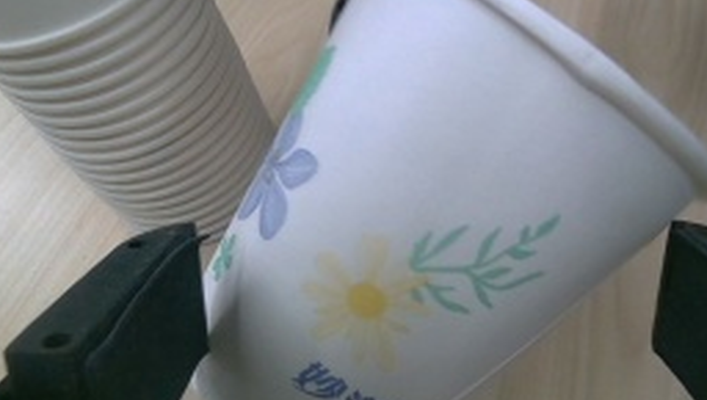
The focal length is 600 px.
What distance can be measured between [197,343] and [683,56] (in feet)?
0.787

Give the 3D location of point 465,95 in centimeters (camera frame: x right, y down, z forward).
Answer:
(1.3, -1.2, 6.9)

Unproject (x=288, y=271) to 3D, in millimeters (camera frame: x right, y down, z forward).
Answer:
(-9, 10, 83)

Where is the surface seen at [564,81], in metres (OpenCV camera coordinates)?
(0.023, -0.013, 0.066)

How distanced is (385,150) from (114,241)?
20.2 centimetres

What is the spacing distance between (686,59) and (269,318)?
0.232 meters

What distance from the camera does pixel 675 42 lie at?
0.252 meters

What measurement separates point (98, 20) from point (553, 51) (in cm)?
13.2

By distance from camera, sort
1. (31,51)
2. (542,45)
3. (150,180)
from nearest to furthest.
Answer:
(542,45) → (31,51) → (150,180)

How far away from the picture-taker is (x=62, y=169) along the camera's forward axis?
27.9cm

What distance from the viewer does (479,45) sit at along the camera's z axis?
0.068 meters

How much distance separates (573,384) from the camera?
178 mm

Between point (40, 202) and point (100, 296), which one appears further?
point (40, 202)

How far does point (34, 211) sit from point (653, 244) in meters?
0.251

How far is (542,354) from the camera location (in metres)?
0.185

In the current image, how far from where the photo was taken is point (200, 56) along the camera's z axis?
7.39 inches

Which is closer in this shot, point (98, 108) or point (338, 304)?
point (338, 304)

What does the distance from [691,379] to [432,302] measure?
0.134 ft

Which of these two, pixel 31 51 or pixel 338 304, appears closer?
pixel 338 304

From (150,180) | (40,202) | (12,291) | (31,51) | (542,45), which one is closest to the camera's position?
(542,45)

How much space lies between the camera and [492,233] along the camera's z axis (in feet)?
0.235

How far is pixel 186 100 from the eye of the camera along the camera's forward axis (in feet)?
0.619

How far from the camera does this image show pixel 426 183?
7.2 centimetres
